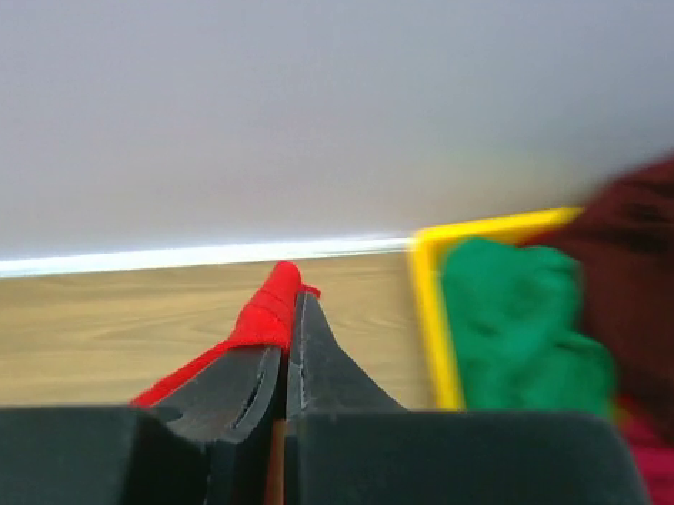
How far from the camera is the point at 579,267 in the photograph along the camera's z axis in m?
0.451

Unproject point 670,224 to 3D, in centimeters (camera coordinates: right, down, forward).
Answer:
(24.1, -2.0, 41.6)

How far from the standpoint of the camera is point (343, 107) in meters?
0.389

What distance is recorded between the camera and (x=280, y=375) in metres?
0.093

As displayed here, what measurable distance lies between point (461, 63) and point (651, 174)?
198 mm

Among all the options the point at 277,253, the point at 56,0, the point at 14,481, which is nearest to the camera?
the point at 14,481

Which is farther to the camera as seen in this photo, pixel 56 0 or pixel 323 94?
pixel 323 94

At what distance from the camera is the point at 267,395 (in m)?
0.083

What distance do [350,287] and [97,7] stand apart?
323 millimetres

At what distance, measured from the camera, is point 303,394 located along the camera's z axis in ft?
0.274

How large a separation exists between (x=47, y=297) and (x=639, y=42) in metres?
0.554

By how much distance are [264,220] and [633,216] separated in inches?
11.98

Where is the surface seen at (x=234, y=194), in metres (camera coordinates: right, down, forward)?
(-0.088, -0.049, 0.479)

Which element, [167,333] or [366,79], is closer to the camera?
[366,79]

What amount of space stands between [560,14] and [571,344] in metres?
0.225

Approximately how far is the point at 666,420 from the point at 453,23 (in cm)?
29.8

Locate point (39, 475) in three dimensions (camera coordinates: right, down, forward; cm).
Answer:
(-1.7, 1.3, 3.1)

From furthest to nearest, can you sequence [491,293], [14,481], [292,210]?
1. [292,210]
2. [491,293]
3. [14,481]

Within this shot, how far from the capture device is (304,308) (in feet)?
0.429

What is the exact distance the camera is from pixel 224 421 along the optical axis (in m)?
0.070

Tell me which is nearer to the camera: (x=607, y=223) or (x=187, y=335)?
(x=607, y=223)

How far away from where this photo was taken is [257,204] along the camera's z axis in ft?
1.621

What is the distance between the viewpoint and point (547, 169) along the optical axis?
46.5cm
